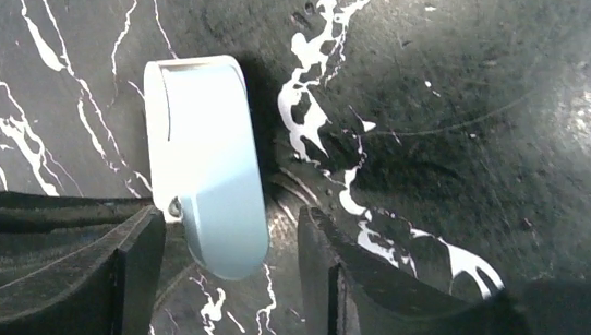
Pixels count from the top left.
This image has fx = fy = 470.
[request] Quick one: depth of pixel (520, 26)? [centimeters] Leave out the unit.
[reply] 12.4
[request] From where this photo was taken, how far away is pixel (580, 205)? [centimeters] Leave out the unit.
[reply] 13.4
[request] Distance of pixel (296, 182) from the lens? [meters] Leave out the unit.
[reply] 0.170
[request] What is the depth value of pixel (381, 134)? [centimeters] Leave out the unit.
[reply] 15.0
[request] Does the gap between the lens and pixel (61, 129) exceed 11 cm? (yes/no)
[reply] yes
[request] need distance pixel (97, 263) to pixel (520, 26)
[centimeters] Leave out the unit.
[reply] 11.5
